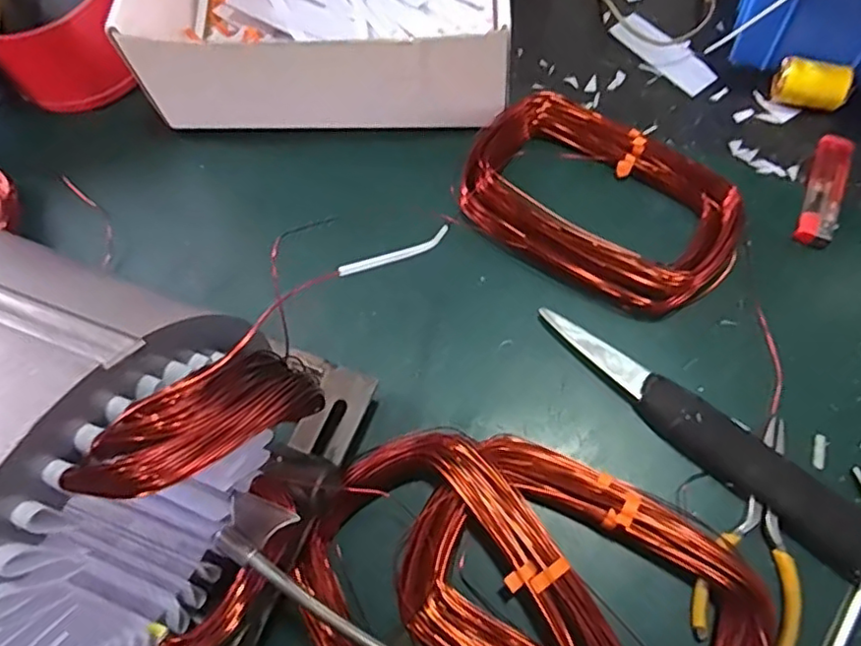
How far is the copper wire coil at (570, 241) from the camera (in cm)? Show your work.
Opposite edges: (472, 145), (732, 268)
Actual size: about 18.6 cm
Apparent size = sqrt((732 - 472)^2 + (268 - 145)^2) = 288 px
Focal length: about 610 px
Depth = focal length * actual size / apparent size = 610 * 18.6 / 288 = 39.4 cm
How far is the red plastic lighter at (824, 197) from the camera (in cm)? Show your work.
Opposite edges: (837, 135), (811, 245)
Actual size: about 7.5 cm
Apparent size = sqrt((837 - 811)^2 + (245 - 135)^2) = 113 px
Depth = focal length * actual size / apparent size = 610 * 7.5 / 113 = 40.5 cm
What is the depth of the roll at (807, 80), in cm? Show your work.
Opposite edges: (772, 77), (851, 92)
Actual size: about 5.7 cm
Apparent size = sqrt((851 - 772)^2 + (92 - 77)^2) = 80 px
Depth = focal length * actual size / apparent size = 610 * 5.7 / 80 = 43.5 cm
